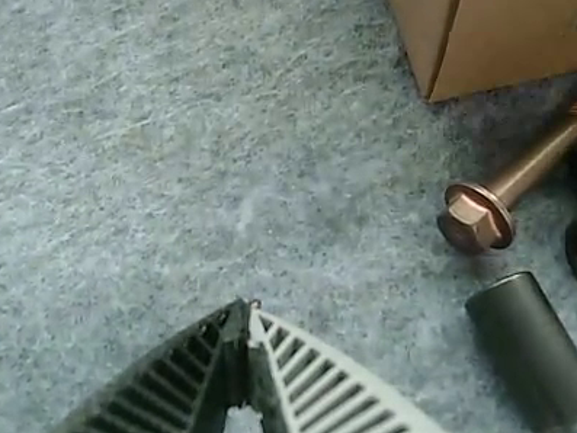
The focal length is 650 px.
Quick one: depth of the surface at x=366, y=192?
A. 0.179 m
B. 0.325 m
A. 0.179 m
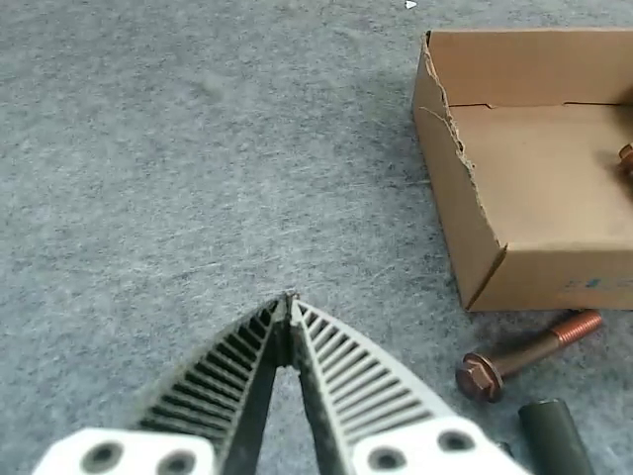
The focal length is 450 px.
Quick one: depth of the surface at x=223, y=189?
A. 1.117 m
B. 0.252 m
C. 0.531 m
B. 0.252 m
